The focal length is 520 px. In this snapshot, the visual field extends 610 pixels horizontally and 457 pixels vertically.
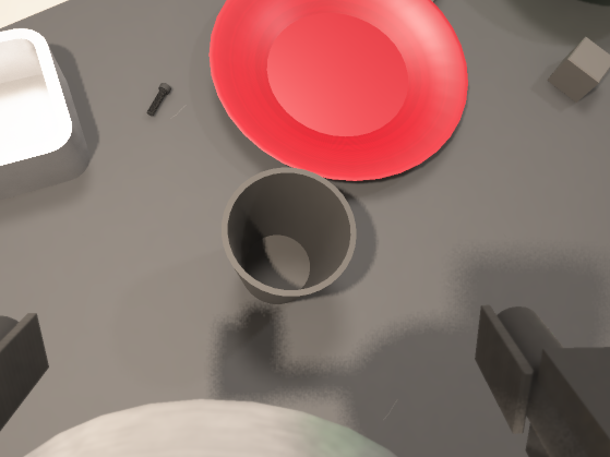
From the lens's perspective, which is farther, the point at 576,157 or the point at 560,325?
the point at 576,157

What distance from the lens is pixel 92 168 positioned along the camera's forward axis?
0.338 m

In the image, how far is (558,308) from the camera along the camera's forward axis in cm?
35.0

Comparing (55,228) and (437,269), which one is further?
(437,269)

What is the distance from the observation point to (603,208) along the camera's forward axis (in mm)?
379

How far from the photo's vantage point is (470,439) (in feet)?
1.036

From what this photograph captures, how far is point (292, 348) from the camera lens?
31.9cm

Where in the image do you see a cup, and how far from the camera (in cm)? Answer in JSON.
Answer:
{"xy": [288, 233], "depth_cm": 33.3}

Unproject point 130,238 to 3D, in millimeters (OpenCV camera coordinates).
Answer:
(-109, 6, 327)

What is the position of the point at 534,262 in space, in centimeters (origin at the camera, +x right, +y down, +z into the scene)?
(15.9, 2.3, 35.8)

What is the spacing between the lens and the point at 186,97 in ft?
1.190

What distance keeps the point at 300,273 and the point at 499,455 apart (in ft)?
0.537

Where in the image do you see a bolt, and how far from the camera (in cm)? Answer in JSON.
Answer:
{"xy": [158, 98], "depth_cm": 35.3}

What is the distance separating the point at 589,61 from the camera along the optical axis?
384 millimetres

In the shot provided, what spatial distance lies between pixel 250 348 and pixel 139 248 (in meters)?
0.093

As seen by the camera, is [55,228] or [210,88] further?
[210,88]

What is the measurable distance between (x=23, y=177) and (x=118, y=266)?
0.075m

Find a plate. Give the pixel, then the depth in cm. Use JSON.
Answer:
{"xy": [338, 70], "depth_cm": 38.2}

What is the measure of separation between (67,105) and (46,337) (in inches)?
5.35

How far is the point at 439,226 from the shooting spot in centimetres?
35.7
